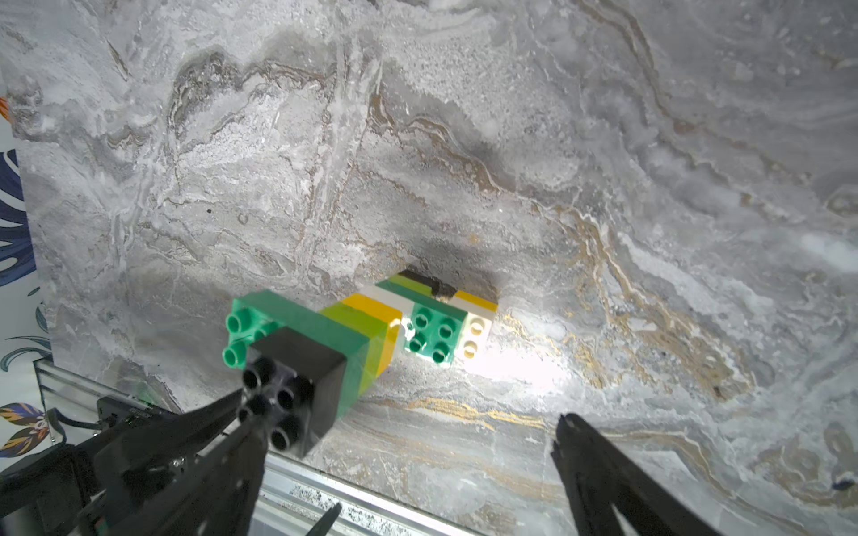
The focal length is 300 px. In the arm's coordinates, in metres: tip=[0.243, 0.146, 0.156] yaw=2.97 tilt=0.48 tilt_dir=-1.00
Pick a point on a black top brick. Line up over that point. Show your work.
Black top brick: at (297, 366)
Where the gripper would land: (473, 325)
Gap right in the picture ≈ -0.047 m
Gap up in the picture ≈ 0.013 m, ignoring height (the point only appears below the landing spot because of the viewpoint)
Picture right, in the arm's axes = (cos(yaw), sin(yaw)) = (cos(2.97), sin(2.97)) = (-0.985, 0.171)
Picture up, in the arm's axes = (-sin(yaw), cos(yaw)) = (-0.171, -0.985)
Move = gap right × picture right + gap up × picture up = -0.047 × (-0.985, 0.171) + 0.013 × (-0.171, -0.985) = (0.044, -0.021) m
New position = tip + move = (0.243, 0.146) + (0.044, -0.021) = (0.287, 0.125) m
Distance to move = √(0.044² + (-0.021)²) = 0.049 m
Lined up to begin with (within 0.02 m)? 0.049 ≥ 0.02, so no
